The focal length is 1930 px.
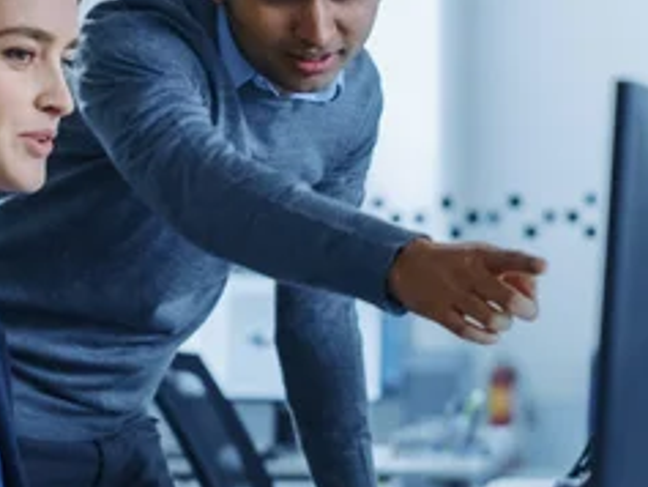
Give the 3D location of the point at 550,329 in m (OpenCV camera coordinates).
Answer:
(0.79, 0.30, 6.70)

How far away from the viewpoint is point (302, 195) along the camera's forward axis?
1706 mm

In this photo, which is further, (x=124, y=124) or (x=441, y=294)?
(x=124, y=124)

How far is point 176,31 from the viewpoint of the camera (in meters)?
2.14

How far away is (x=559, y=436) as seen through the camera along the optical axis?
6604 mm

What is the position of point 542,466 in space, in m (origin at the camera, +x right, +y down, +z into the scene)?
(0.74, 0.76, 6.55)

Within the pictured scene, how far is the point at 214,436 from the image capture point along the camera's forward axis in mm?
3506

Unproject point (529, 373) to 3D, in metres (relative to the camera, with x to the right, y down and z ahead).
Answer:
(0.71, 0.45, 6.69)

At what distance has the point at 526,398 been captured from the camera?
6.65 meters

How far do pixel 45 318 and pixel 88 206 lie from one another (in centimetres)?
15

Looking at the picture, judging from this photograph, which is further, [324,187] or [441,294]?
[324,187]

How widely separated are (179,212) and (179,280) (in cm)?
46

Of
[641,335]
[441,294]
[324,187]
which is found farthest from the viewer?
[324,187]

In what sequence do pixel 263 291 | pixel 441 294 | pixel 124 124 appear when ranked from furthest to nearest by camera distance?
pixel 263 291, pixel 124 124, pixel 441 294

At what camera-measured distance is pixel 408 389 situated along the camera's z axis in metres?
6.17

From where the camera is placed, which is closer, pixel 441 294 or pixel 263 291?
pixel 441 294

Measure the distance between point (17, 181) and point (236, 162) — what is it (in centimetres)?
26

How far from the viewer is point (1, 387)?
167 centimetres

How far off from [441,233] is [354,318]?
3665 millimetres

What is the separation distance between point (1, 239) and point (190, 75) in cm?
34

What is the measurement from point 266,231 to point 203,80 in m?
0.51

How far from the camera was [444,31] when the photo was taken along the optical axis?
21.9 feet

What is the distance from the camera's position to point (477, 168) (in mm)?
6739
